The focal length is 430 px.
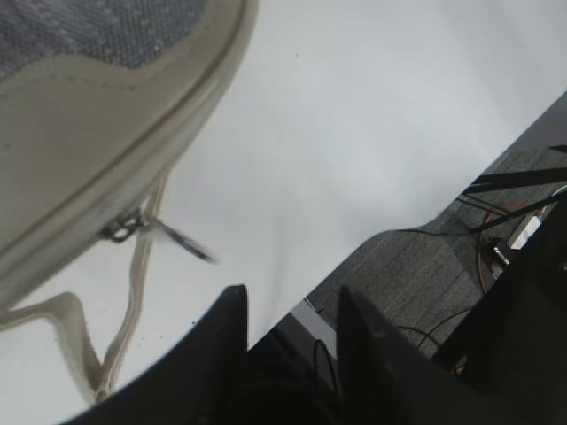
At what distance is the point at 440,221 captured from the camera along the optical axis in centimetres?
112.4

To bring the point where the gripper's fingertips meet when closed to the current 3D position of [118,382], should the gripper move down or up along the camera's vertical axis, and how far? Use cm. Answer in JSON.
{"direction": "down", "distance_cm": 6.2}

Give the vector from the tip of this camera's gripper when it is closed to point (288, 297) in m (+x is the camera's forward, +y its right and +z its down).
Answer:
(0.151, 0.000, 0.027)

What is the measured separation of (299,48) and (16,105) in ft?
0.536

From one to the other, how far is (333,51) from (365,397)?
247mm

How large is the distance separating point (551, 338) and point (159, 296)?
0.278 meters

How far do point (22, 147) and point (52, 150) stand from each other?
1.2 cm

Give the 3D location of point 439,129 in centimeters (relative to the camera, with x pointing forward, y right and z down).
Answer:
(32.4, 11.5, -5.1)

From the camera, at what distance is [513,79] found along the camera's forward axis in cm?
35.4

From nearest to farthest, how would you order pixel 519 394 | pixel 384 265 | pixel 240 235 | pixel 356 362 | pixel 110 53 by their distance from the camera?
pixel 356 362, pixel 110 53, pixel 240 235, pixel 519 394, pixel 384 265

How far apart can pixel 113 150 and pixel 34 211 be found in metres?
0.046

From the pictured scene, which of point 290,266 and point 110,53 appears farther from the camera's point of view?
point 290,266

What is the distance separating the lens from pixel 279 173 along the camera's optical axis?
0.273 m

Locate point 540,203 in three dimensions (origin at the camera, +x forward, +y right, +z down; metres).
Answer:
(0.959, 0.561, 0.011)

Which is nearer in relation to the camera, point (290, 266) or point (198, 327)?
point (198, 327)

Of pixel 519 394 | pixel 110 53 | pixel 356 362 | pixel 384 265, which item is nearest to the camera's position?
pixel 356 362

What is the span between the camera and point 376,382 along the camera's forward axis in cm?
7.7

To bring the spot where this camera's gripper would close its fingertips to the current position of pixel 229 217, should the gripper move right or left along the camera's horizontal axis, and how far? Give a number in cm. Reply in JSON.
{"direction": "left", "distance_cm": 3.5}

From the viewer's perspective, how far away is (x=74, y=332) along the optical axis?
22.6 centimetres

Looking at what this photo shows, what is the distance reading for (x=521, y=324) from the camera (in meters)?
0.327

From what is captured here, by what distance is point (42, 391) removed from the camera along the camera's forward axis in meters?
0.219

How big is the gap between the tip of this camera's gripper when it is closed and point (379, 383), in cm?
4.8

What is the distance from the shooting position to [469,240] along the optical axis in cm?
116.3

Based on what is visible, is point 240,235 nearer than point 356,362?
No

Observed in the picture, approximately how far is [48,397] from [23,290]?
5.6 cm

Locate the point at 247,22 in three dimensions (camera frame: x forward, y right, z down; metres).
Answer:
(0.267, -0.022, -0.107)

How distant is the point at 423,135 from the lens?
1.042ft
